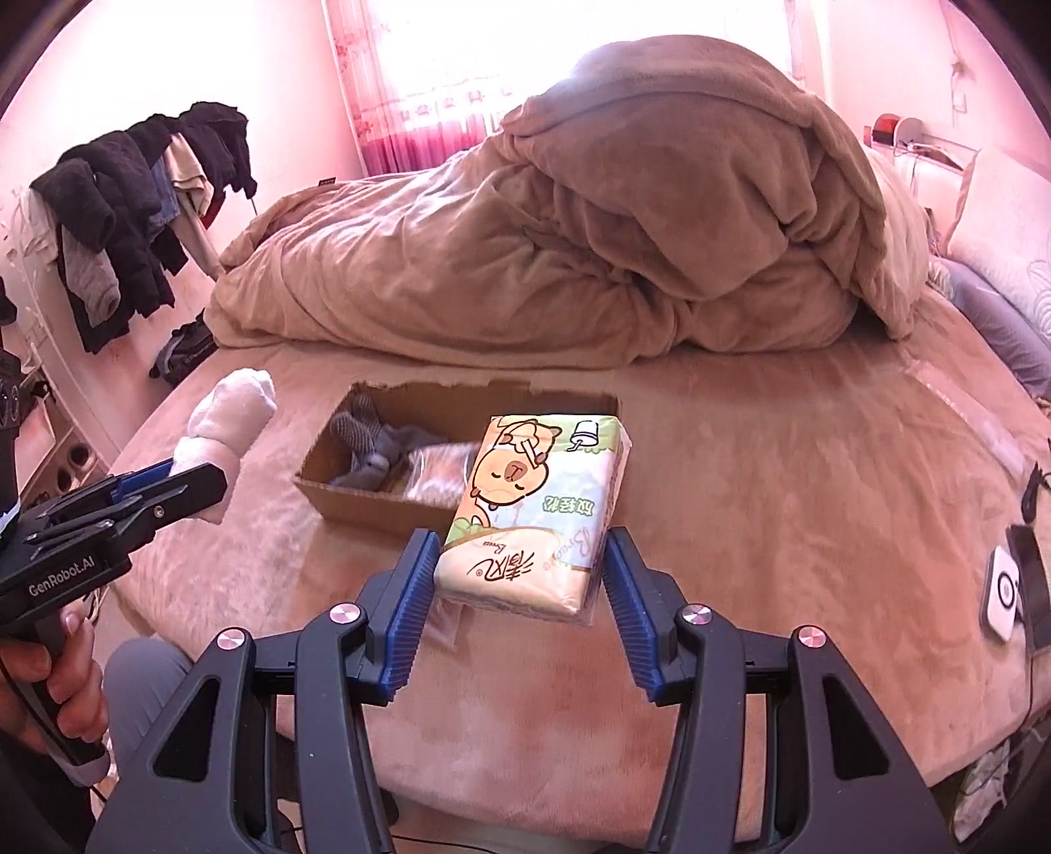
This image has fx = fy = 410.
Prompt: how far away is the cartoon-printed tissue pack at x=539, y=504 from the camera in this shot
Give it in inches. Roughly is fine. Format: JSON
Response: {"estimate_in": 4}

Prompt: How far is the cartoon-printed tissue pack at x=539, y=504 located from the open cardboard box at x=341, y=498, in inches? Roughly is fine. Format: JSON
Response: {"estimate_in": 9}

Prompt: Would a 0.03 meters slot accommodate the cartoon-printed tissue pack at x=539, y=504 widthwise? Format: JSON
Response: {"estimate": false}

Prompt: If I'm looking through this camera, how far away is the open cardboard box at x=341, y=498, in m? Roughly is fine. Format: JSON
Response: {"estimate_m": 0.29}

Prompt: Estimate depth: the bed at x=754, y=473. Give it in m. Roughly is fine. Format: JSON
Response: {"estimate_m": 0.32}

